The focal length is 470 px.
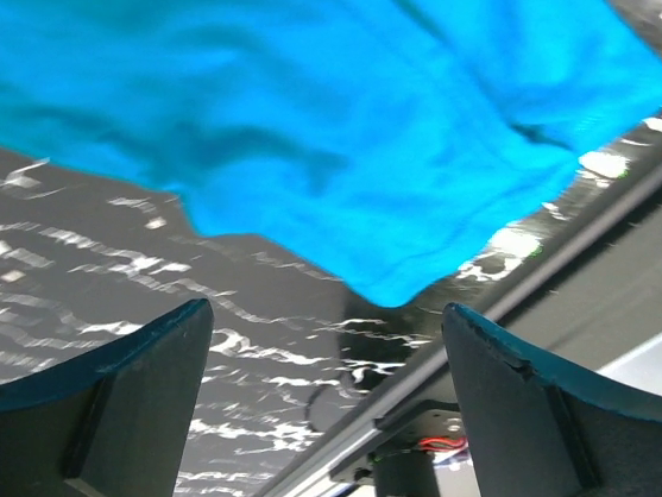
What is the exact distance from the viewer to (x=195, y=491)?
0.539 meters

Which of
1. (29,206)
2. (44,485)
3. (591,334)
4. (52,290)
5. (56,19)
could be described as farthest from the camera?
(591,334)

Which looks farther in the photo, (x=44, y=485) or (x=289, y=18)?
(x=289, y=18)

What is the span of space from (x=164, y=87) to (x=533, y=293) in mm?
247

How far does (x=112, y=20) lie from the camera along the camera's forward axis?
0.484 feet

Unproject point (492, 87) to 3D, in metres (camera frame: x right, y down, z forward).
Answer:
(0.060, -0.060, 0.171)

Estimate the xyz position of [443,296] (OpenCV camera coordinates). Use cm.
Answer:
(7.1, 3.0, 28.9)

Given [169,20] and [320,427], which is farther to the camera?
[320,427]

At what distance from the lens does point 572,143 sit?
197mm

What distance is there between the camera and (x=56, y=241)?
8.99 inches

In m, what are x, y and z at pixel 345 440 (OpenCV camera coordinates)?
(0.014, 0.191, 0.459)

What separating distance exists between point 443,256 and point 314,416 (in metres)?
0.233

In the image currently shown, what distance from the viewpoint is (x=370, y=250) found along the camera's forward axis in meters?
0.235

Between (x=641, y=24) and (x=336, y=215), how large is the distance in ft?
0.462

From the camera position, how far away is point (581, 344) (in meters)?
0.342

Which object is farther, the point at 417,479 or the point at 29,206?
the point at 417,479

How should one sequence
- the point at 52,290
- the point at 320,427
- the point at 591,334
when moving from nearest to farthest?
the point at 52,290 < the point at 591,334 < the point at 320,427

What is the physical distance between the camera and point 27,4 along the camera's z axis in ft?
0.471

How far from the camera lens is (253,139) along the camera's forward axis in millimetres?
184

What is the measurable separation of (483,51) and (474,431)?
123 millimetres

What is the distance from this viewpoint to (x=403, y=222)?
0.219m

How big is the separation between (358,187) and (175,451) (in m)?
0.129

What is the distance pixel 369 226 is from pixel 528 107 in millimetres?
85
